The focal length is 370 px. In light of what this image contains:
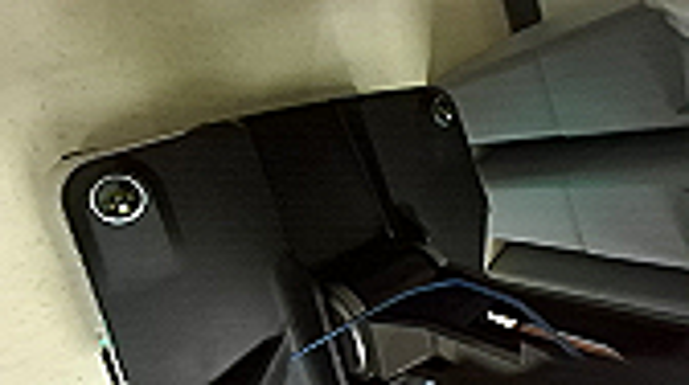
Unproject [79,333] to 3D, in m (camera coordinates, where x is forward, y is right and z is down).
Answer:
(0.644, -0.458, 0.245)

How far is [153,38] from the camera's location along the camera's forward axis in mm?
719

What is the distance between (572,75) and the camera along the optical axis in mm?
755

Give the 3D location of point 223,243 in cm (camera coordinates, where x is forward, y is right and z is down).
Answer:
(47.7, -15.5, 6.6)

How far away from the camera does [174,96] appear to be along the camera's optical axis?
73.5 centimetres

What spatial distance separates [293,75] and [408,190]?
1.389ft

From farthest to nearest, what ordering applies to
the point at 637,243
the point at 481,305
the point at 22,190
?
the point at 637,243 > the point at 22,190 > the point at 481,305

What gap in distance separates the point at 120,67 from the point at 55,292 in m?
0.414

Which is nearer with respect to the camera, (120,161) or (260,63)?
(120,161)

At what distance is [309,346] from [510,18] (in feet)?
4.368

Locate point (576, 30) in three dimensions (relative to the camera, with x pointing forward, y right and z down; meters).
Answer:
(0.729, 0.455, -0.319)

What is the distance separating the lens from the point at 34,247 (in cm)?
61.7

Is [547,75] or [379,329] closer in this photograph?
[379,329]

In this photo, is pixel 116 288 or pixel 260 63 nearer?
pixel 116 288

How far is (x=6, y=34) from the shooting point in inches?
24.01

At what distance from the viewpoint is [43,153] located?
62.7 centimetres

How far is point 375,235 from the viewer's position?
2.012ft

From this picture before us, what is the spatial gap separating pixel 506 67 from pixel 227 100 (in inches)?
24.98

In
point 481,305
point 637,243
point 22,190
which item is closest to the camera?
point 481,305

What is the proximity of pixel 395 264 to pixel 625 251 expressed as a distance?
0.626 metres

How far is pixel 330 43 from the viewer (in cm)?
92.1

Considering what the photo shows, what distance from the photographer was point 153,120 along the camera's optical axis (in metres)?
0.714

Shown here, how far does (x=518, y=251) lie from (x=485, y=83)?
0.508m
